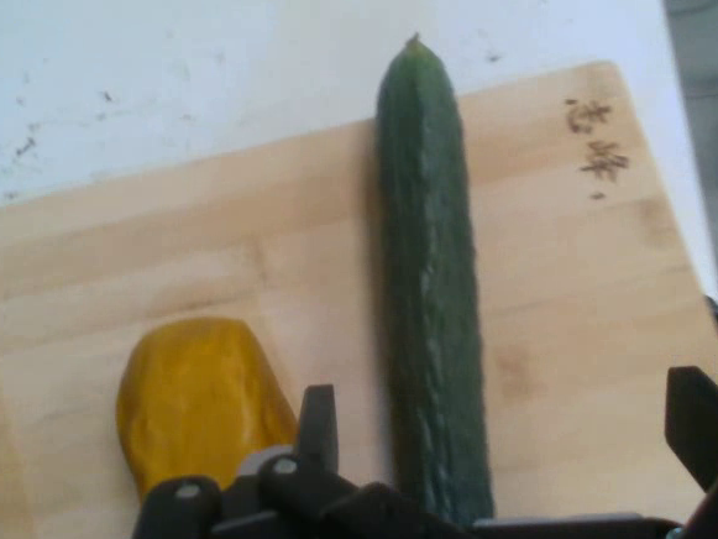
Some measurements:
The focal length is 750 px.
1. So how far is the spot at (318, 187) from the cucumber at (426, 263), in centimetres? Roughly is fine.
Around 8 cm
2. What's the distance to the cucumber at (426, 263) from the camera position, in centimetres? Roughly is fine.
Around 29 cm
3. Kindly provide the distance between the spot at (514, 14) and the spot at (0, 292). Use centimetres. Roughly is fine.
Around 27 cm
